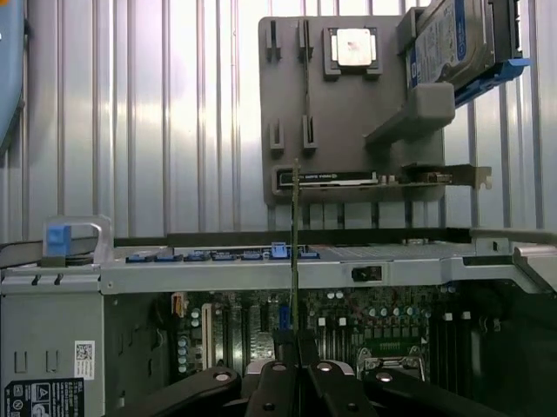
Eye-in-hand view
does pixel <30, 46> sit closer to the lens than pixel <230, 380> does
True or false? False
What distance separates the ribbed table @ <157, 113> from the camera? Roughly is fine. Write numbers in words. Thirty-nine centimetres
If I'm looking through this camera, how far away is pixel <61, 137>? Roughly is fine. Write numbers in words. Thirty-nine centimetres
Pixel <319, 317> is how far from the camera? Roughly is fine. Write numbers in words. Thirty-seven centimetres
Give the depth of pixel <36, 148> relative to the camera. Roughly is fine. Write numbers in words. Thirty-eight centimetres
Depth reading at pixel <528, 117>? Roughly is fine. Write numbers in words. Forty-one centimetres
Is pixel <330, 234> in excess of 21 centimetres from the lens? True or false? True
